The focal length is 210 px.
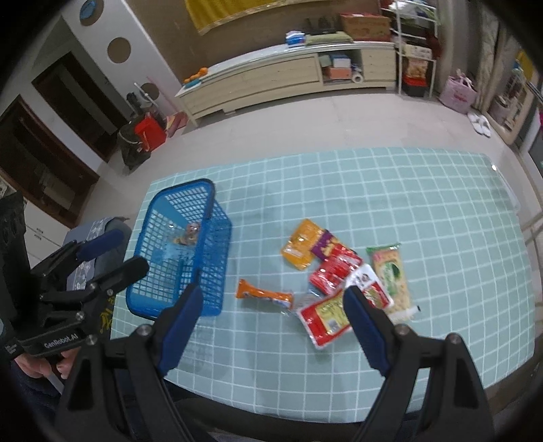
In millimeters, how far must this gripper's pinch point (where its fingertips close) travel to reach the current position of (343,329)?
211

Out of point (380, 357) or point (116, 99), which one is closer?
point (380, 357)

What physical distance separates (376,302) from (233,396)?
0.30 m

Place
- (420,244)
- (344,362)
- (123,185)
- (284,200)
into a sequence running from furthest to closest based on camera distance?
(123,185), (284,200), (420,244), (344,362)

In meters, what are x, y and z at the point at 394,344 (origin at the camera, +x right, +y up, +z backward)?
(0.051, -0.047, -0.066)

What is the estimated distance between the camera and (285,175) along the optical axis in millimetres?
473

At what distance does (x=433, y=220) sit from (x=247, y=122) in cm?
136.8

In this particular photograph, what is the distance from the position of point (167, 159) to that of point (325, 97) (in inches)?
52.32

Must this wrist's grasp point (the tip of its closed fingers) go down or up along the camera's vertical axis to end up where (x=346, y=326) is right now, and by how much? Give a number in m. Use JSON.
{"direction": "down", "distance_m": 0.106}

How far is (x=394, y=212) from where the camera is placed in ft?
1.17

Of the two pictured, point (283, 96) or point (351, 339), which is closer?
point (351, 339)

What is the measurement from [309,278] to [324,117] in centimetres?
117.1

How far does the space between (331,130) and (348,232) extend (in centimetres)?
95.0

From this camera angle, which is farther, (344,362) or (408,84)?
(408,84)

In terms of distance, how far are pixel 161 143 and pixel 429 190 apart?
207.7cm

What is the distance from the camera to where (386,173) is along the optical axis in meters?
0.40

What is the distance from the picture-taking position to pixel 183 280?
0.44 metres

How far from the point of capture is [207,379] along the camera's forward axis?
12.62 inches

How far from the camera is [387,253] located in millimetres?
321

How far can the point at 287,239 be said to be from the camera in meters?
0.40

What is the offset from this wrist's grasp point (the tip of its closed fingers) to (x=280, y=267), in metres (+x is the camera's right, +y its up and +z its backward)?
(0.015, -0.030, -0.254)

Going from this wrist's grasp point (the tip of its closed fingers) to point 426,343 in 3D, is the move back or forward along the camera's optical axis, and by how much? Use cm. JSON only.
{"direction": "back", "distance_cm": 6.9}

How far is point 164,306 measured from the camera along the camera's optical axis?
0.38 meters

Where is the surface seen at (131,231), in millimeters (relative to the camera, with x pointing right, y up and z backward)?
(-641, 0, -796)

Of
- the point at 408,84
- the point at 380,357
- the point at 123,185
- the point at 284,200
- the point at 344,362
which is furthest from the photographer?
the point at 123,185

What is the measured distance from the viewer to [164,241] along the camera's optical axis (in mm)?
409

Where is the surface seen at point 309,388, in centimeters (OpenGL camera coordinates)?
(6.3, -26.2, -27.1)
